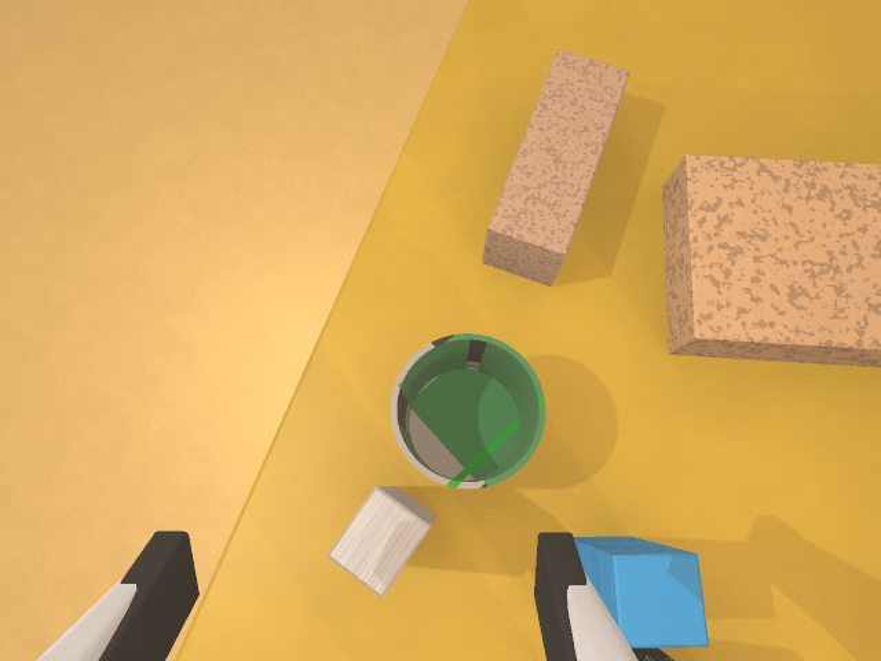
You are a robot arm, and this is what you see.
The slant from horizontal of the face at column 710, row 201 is 0°.
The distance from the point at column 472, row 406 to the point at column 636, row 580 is 9 cm.
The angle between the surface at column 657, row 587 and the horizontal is 0°.
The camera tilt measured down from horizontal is 75°.
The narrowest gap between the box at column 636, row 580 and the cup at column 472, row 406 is 3 cm.
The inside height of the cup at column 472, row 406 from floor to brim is 4 cm.
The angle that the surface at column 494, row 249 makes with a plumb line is 0°.
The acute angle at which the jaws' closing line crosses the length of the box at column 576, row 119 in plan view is 69°.
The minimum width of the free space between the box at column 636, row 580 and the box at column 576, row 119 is 10 cm.
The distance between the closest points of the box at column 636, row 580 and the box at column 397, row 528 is 5 cm.
